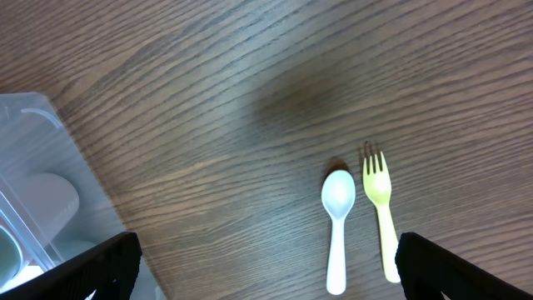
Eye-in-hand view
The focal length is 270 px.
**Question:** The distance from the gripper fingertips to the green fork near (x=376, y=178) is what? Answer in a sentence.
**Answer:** Measured from the fingertips, the green fork is 20 cm away.

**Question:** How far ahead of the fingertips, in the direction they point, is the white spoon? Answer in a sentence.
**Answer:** The white spoon lies ahead of the gripper tips, along the gripper axis, by 15 cm.

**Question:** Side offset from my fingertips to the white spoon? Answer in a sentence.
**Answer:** To be in line with the white spoon, the fingertips should slide 7 cm right.

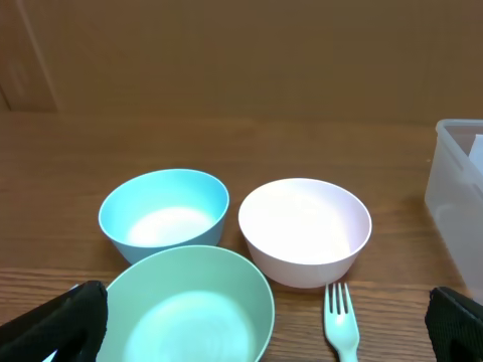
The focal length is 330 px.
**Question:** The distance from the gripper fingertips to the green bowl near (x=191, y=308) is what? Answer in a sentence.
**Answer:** Measured from the fingertips, the green bowl near (x=191, y=308) is 19 cm away.

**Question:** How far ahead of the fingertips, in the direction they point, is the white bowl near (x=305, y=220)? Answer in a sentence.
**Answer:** The white bowl near (x=305, y=220) lies ahead of the gripper tips, along the gripper axis, by 22 cm.

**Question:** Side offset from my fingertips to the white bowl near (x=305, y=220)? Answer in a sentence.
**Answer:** To be in line with the white bowl near (x=305, y=220), the fingertips should slide 4 cm right.

